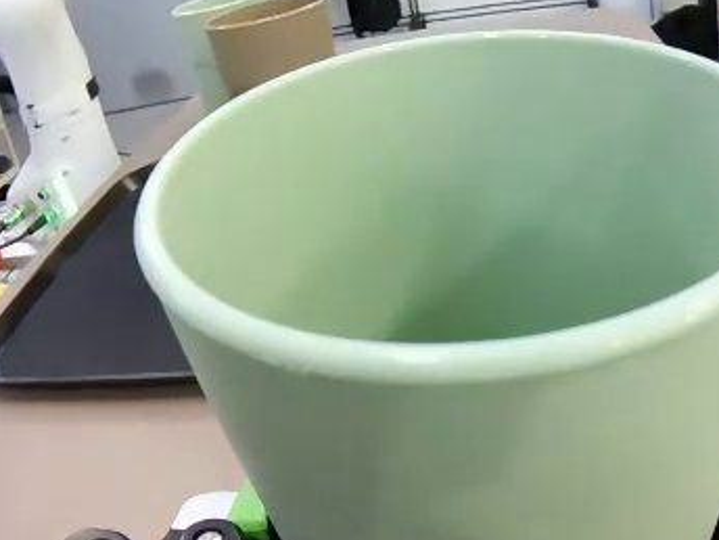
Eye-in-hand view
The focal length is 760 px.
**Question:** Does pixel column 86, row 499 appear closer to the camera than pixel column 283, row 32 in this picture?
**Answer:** Yes.

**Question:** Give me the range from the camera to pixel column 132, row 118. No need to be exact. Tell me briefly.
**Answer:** Estimated at 171 in.

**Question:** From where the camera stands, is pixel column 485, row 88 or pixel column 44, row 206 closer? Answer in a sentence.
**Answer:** Pixel column 485, row 88 is closer to the camera.

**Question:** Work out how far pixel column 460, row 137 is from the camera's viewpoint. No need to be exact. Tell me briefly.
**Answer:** Roughly 5 in from the viewpoint.

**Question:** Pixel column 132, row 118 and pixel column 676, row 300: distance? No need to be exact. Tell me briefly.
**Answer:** ~180 in

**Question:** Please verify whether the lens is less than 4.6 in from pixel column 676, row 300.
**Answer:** Yes.

